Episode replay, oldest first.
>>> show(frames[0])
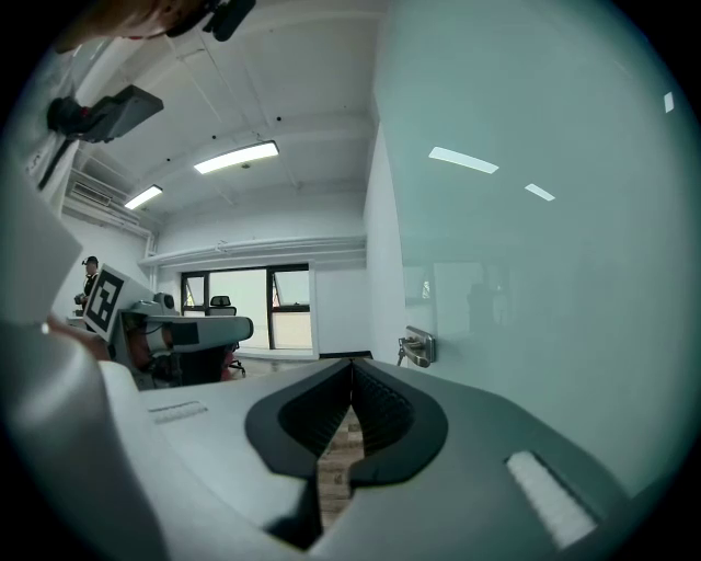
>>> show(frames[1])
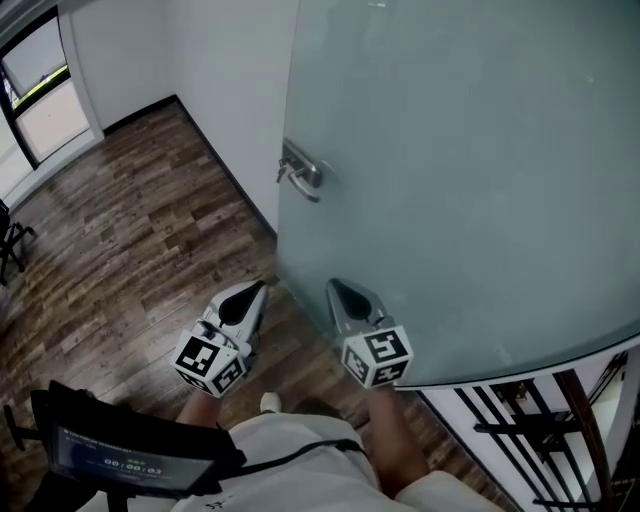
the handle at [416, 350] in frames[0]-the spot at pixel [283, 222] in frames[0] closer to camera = the handle at [416, 350] in frames[0]
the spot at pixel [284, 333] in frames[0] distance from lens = 283cm
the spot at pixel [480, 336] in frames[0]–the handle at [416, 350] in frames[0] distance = 22cm
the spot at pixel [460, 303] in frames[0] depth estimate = 28cm
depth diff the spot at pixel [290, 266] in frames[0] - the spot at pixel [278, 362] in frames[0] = 49cm
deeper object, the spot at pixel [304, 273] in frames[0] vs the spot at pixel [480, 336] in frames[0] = the spot at pixel [304, 273] in frames[0]
